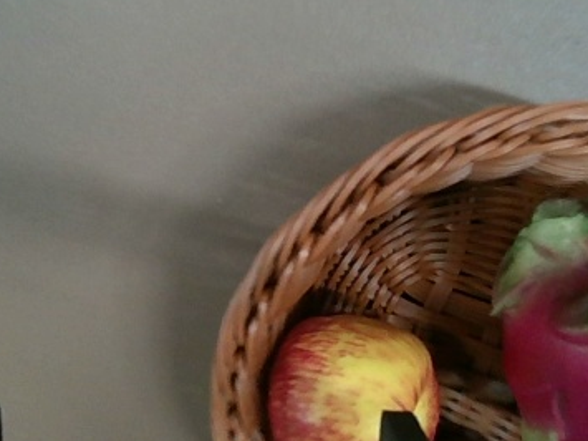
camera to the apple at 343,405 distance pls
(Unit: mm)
The apple at 343,405 has a depth from the camera of 237 millimetres.

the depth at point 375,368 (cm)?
Relative to the camera, point 375,368 sits at a depth of 24.0 centimetres.

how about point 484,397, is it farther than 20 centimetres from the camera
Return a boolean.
True

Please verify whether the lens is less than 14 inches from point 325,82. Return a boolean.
True

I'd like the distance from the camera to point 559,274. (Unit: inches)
Point 559,274 sits 9.1 inches from the camera.

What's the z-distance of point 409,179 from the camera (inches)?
Point 409,179 appears at a camera distance of 8.9 inches.

